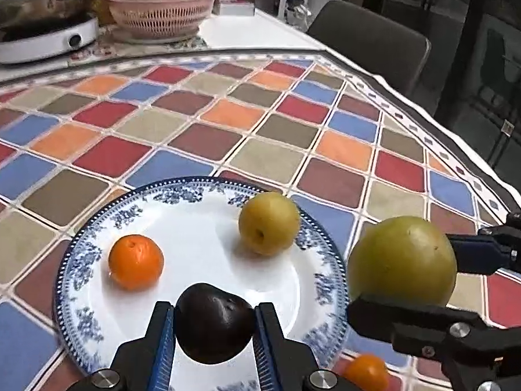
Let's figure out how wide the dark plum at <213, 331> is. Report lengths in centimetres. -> Approximately 2.7 centimetres.
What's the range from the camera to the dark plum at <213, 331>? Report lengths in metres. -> Approximately 0.109 metres.
